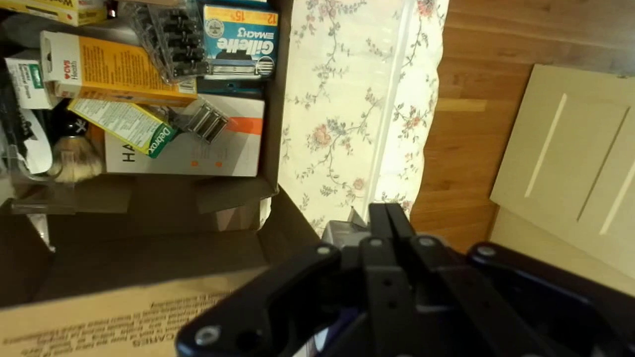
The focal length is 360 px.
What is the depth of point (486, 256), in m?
0.118
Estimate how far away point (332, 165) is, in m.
0.602
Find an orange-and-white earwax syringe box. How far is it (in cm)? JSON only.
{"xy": [95, 68], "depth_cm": 34.9}
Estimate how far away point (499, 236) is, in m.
2.140
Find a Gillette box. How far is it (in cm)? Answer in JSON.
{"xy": [241, 29], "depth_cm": 41.5}
